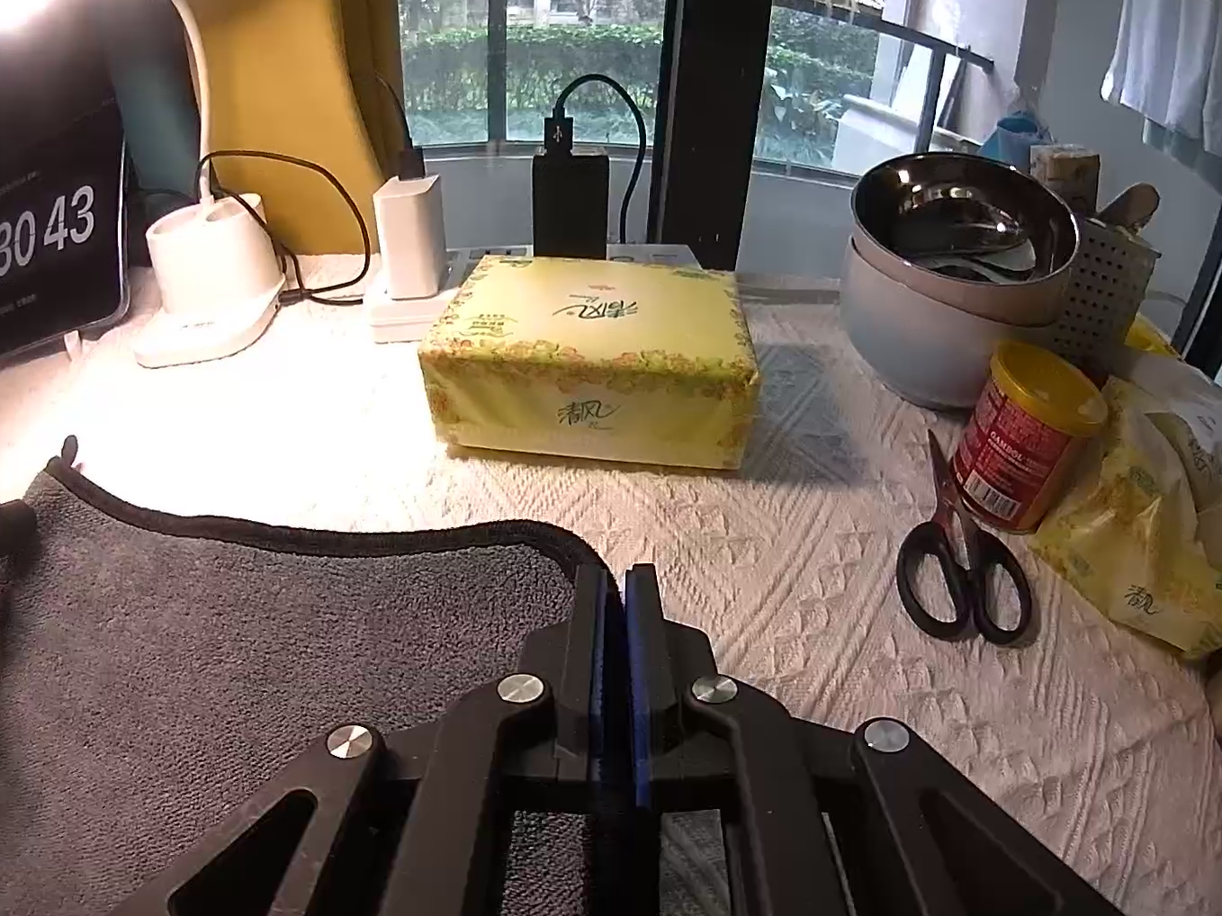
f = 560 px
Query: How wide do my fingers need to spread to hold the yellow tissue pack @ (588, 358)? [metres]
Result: 0.118 metres
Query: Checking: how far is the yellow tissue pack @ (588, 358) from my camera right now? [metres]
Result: 0.186 metres
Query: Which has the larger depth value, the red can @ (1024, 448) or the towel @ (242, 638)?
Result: the red can
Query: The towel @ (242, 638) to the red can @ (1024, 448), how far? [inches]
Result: 11.1 inches
